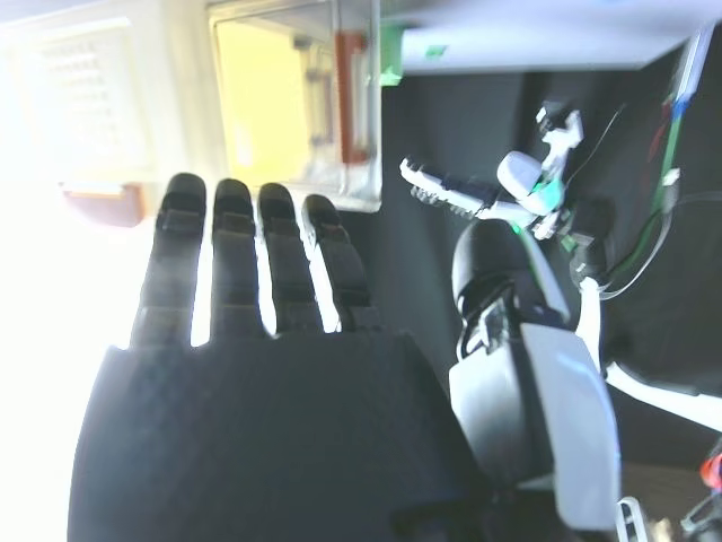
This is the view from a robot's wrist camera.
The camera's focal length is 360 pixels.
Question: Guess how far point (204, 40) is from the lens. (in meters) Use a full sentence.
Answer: Looking through the camera, point (204, 40) is about 0.185 m away.

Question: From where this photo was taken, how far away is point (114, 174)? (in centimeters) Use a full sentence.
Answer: Point (114, 174) is at a depth of 21.7 cm.

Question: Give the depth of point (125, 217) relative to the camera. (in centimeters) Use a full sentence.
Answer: The distance from the camera to point (125, 217) is 22.5 cm.

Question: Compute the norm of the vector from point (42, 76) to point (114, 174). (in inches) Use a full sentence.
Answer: Taking depth into account, point (42, 76) and point (114, 174) are 3.0 in apart.

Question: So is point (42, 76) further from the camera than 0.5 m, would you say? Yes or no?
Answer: No.

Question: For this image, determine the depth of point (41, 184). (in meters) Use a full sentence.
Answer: Measured from the camera, point (41, 184) is 0.246 m away.

